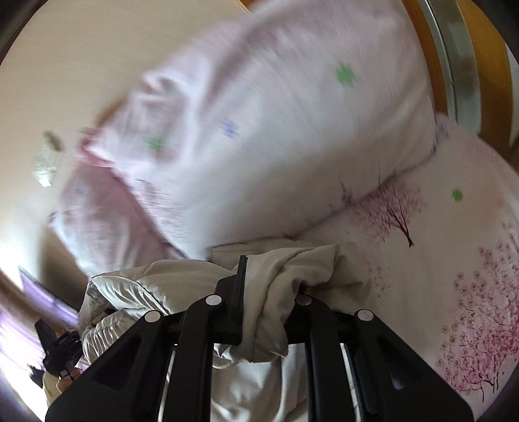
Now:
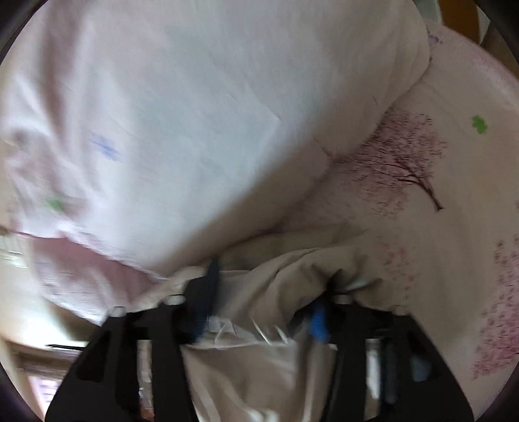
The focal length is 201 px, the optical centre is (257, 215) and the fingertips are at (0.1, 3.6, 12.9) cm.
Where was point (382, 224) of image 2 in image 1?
[368, 248]
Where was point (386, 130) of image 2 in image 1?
[386, 191]
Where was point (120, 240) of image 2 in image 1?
[181, 198]
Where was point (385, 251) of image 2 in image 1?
[366, 266]
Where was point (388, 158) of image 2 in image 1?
[383, 208]
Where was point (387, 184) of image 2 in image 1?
[378, 223]
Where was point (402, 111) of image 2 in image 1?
[401, 181]
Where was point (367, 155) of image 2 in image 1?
[369, 204]
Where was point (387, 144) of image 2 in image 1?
[384, 200]
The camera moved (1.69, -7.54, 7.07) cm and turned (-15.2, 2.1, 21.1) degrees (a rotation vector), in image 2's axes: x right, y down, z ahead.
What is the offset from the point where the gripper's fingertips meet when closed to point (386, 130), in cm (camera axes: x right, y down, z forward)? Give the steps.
In image 1: (386, 191)
Lens distortion: large, but it mostly cancels out here
With the camera's turn undone = (386, 191) rotated by (15.2, -2.1, -21.1) degrees = (360, 87)
Disparity in y = 87 - 130 = -43 px
Pixels from centre = 87 - 215 = -128 px
Depth = (focal length × move down - pixels from centre × move ahead) / disparity = (201 × (-7.54) - (-128) × 7.07) / (-43) = (-1515.54 - (-904.96)) / (-43) = -610.58 / (-43) = 14.2 cm
Right of the camera ≈ 11.5 cm
Down from the camera ≈ -7.6 cm
From the fingertips = (right, down, depth) - fingertips = (11.5, -7.6, 14.2) - (0.1, 3.6, 12.9) = (11.4, -11.2, 1.3) cm
Between the fingers? no
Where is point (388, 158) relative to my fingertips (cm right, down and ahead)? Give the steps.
In image 1: (383, 208)
Lens distortion: large, but it mostly cancels out here
With the camera's turn undone = (383, 208) rotated by (15.2, -2.1, -21.1) degrees = (361, 108)
Disparity in y = 108 - 158 = -50 px
Pixels from centre = 108 - 215 = -107 px
Depth = (focal length × move down - pixels from centre × move ahead) / disparity = (201 × (-7.54) - (-107) × 7.07) / (-50) = (-1515.54 - (-756.49)) / (-50) = -759.05 / (-50) = 15.2 cm
Right of the camera ≈ 12.1 cm
Down from the camera ≈ -5.3 cm
From the fingertips = (right, down, depth) - fingertips = (12.1, -5.3, 15.2) - (0.1, 3.6, 12.9) = (12.0, -8.9, 2.3) cm
Between the fingers? no
